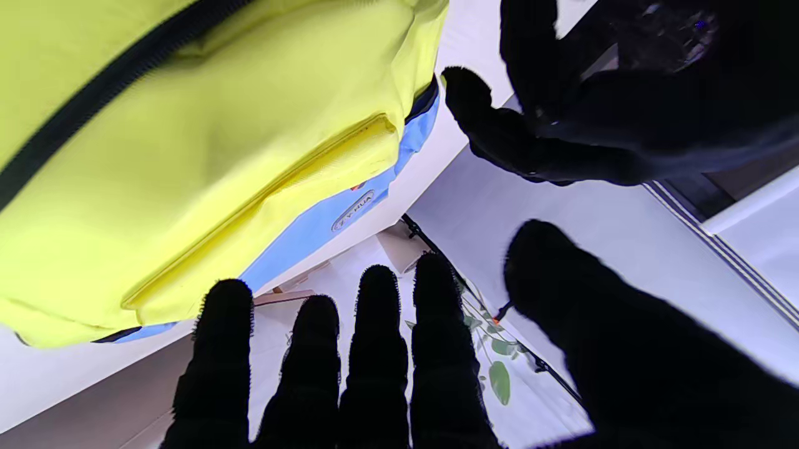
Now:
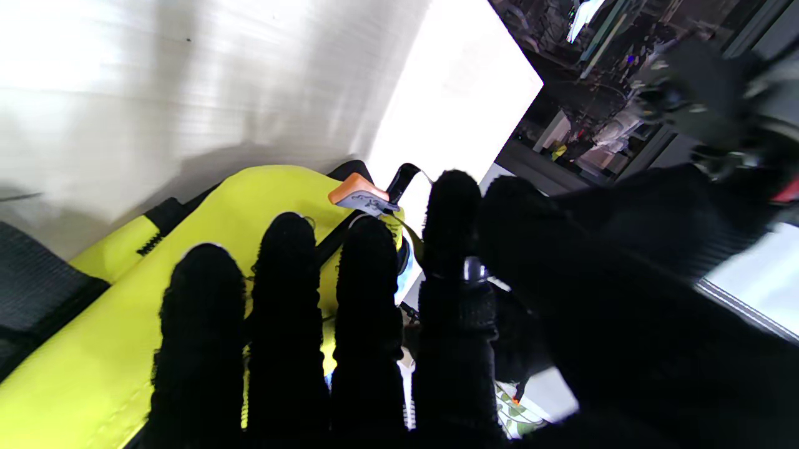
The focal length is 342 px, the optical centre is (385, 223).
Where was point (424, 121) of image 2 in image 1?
out of view
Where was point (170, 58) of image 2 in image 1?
out of view
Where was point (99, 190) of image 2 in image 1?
out of view
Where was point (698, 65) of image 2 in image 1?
out of view
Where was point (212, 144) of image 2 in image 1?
out of view
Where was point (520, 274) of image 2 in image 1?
on the gripper
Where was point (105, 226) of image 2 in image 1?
out of view
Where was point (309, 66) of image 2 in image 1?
out of view
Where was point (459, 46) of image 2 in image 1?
out of view
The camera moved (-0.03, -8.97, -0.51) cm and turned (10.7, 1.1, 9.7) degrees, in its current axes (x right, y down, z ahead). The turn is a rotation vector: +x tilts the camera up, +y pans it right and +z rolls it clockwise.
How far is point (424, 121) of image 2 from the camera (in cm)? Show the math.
Same point in image 1: out of view, so can't triangulate
Estimated depth ≈ 31.3 cm
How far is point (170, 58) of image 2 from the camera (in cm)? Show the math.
Same point in image 1: out of view, so can't triangulate
Estimated depth ≈ 11.5 cm
